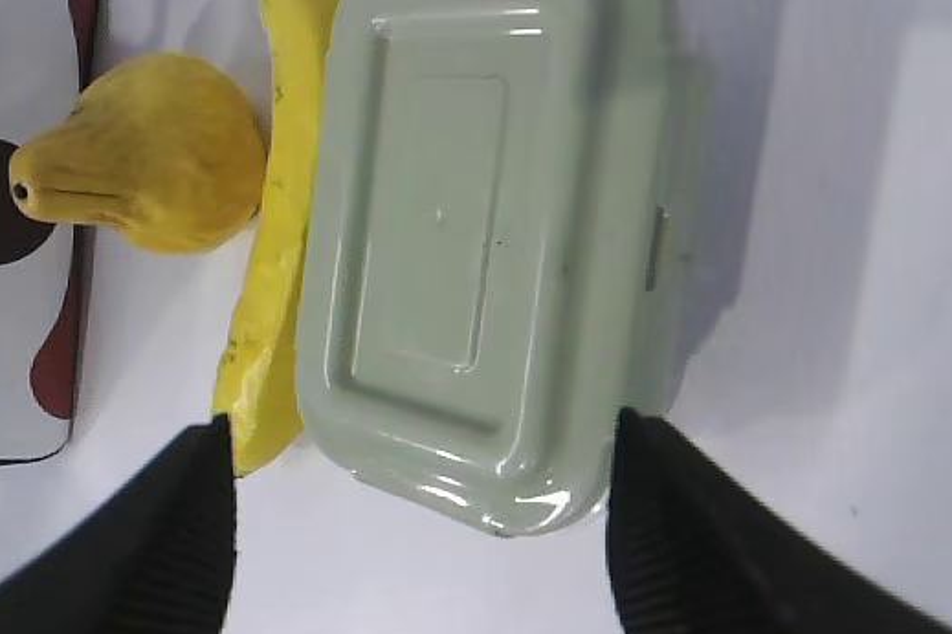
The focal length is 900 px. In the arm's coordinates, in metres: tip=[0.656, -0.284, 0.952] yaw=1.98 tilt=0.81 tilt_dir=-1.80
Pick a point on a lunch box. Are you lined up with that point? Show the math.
Lunch box: at (487, 209)
Spot straight below the gripper: (765, 392)
Offset right in the image ~ -0.045 m
Offset up in the image ~ 0.045 m
Image right, in the arm's axes = (cos(yaw), sin(yaw)) = (cos(1.98), sin(1.98)) = (-0.398, 0.917)
Image up, in the arm's axes = (-sin(yaw), cos(yaw)) = (-0.917, -0.398)
Move = offset right * image right + offset up * image up = -0.045 * (-0.398, 0.917) + 0.045 * (-0.917, -0.398) = (-0.023, -0.059) m
New position = tip + move = (0.656, -0.284) + (-0.023, -0.059) = (0.633, -0.343) m
Length of the move = sqrt((-0.023)**2 + (-0.059)**2) = 0.063 m
Lined up (within 0.02 m)? 0.063 >= 0.02, so no
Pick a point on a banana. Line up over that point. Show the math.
Banana: at (277, 228)
Spot straight below the gripper: (765, 392)
Offset right in the image ~ -0.145 m
Offset up in the image ~ 0.049 m
Image right, in the arm's axes = (cos(yaw), sin(yaw)) = (cos(1.98), sin(1.98)) = (-0.398, 0.917)
Image up, in the arm's axes = (-sin(yaw), cos(yaw)) = (-0.917, -0.398)
Move = offset right * image right + offset up * image up = -0.145 * (-0.398, 0.917) + 0.049 * (-0.917, -0.398) = (0.013, -0.152) m
New position = tip + move = (0.656, -0.284) + (0.013, -0.152) = (0.669, -0.436) m
Length of the move = sqrt(0.013**2 + (-0.152)**2) = 0.153 m
Already lined up (within 0.02 m)? 0.153 >= 0.02, so no
